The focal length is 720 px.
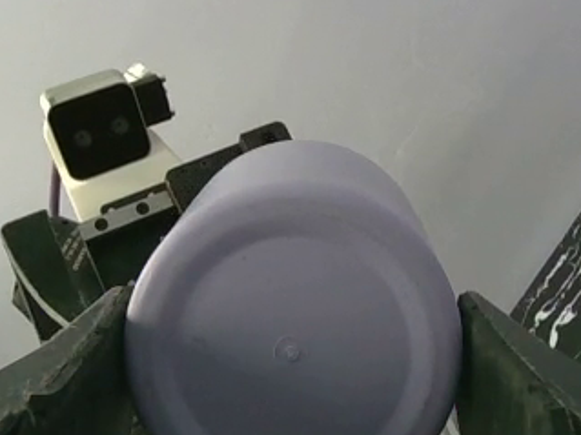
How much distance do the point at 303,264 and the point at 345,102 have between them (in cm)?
68.8

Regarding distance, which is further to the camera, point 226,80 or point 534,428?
point 226,80

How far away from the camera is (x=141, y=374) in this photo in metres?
0.12

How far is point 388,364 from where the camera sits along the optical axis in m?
0.12

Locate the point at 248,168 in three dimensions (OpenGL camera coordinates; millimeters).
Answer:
(-8, 9, -136)

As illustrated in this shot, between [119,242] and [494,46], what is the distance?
0.57 meters

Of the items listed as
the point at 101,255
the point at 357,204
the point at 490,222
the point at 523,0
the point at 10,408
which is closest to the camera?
the point at 10,408

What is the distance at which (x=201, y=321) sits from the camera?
0.397 ft

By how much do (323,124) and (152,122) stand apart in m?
0.46

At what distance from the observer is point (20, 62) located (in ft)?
2.53

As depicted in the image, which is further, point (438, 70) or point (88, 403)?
point (438, 70)

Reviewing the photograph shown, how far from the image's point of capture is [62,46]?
76.8 centimetres

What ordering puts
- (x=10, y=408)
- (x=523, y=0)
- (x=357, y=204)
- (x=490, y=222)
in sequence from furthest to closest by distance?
(x=490, y=222)
(x=523, y=0)
(x=357, y=204)
(x=10, y=408)

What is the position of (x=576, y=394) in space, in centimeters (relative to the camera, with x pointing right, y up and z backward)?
(3.5, -2.2, -8.7)

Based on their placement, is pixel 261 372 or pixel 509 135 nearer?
pixel 261 372

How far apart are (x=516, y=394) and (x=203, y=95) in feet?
2.34

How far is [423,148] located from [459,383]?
691mm

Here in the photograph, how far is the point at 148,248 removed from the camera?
0.34 metres

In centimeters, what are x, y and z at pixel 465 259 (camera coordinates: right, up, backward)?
(20.8, -5.0, -84.4)

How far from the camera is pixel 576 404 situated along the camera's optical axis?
0.274 feet

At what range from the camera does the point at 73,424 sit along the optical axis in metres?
0.10

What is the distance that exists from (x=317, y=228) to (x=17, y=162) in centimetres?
75.4

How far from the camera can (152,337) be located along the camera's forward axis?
12.2 centimetres
